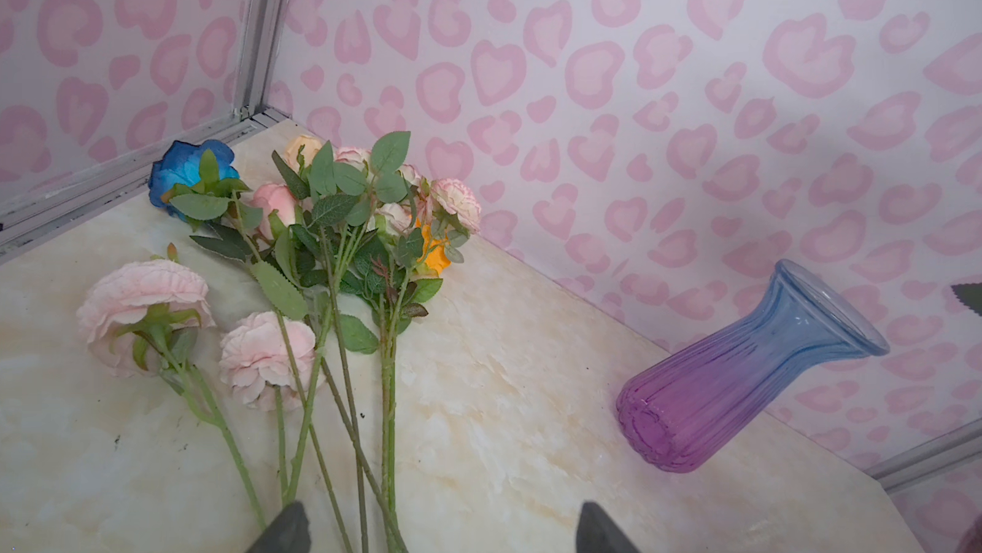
If a depth cutoff kept only the closer of the bouquet at x=362, y=230 and the green stem at x=394, y=532, would the bouquet at x=362, y=230 be cut out?
[1] yes
[2] no
1

If the gripper must move toward the bouquet at x=362, y=230, should it shift left or right in the camera image?
[1] right
[2] left
2

